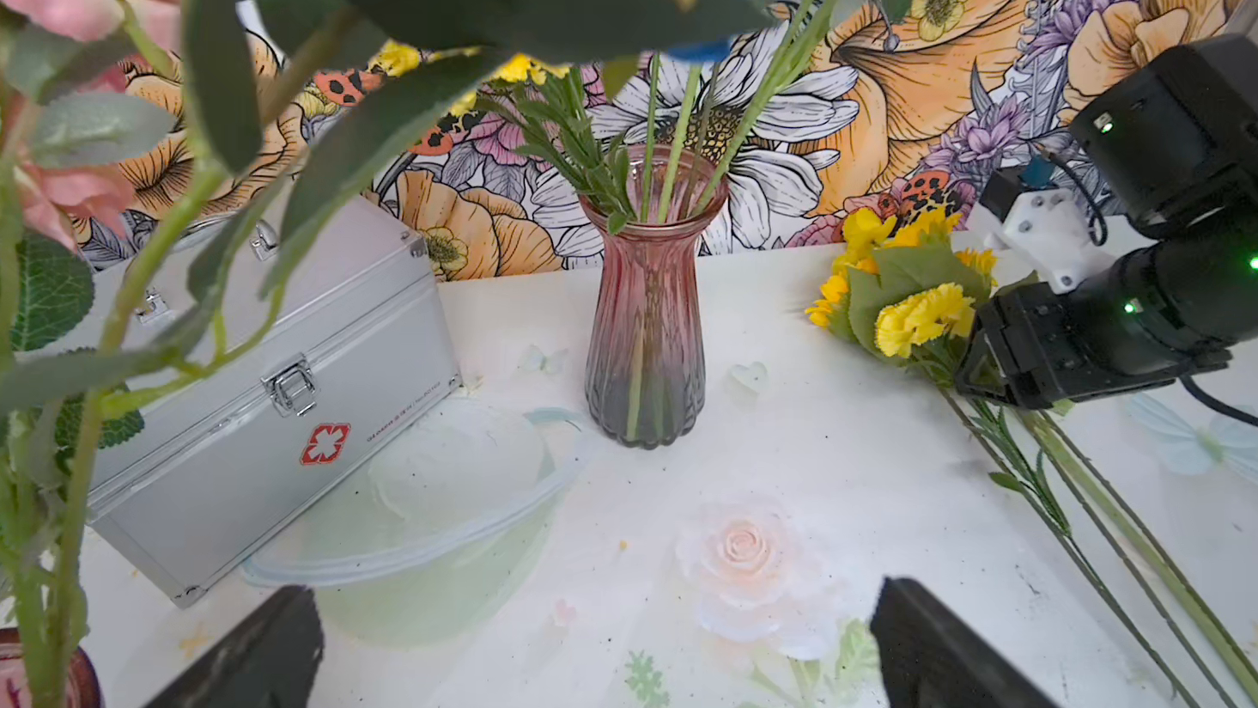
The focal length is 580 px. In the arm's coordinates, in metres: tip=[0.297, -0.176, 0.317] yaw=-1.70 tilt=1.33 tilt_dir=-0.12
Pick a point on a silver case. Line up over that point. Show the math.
Silver case: pixel (278, 367)
Spot straight below the gripper: below the picture
Offset right in the picture ~ -0.221 m
Offset up in the picture ~ 0.221 m
Picture right, in the arm's axes = (cos(yaw), sin(yaw)) = (cos(-1.70), sin(-1.70)) = (-0.129, -0.992)
Picture up, in the arm's axes = (-sin(yaw), cos(yaw)) = (0.992, -0.129)
Move = offset right * picture right + offset up * picture up = -0.221 * (-0.129, -0.992) + 0.221 * (0.992, -0.129) = (0.248, 0.191) m
Target = tip + move = (0.297, -0.176) + (0.248, 0.191) = (0.545, 0.015) m
Length of the move = sqrt(0.248**2 + 0.191**2) = 0.313 m
Lined up to begin with (within 0.02 m)? 0.313 >= 0.02, so no
